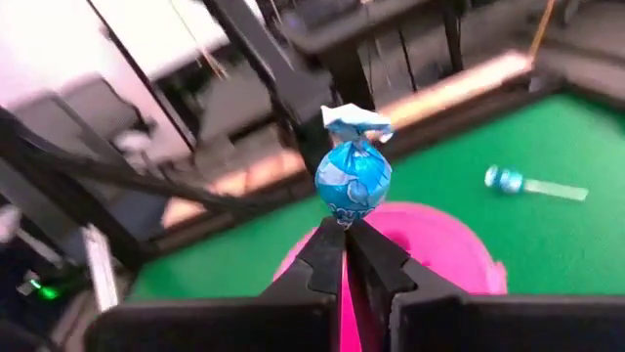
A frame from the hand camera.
From where this photo was taken, how far away is the blue-headed lollipop at (x=354, y=176), in cm? Digits only.
=> 9
Who's farther from the camera here, pixel (x=240, y=142) or pixel (x=549, y=118)?
=> pixel (x=240, y=142)
Can you tell me which is farther away, pixel (x=230, y=81) or pixel (x=301, y=235)?
=> pixel (x=230, y=81)
If you measured from the camera, would pixel (x=589, y=98) or pixel (x=496, y=231) be closer?
=> pixel (x=496, y=231)
Camera-to-pixel (x=572, y=288) range, in cm? Digits only.
=> 26
Estimate, in the real 3D scene, the distance from the blue-headed lollipop at (x=354, y=176) to pixel (x=240, y=142). [cm] Digits only.
=> 78
Give an estimate of the distance between pixel (x=589, y=98) and pixel (x=496, y=231). [cm] Digits only.
=> 26
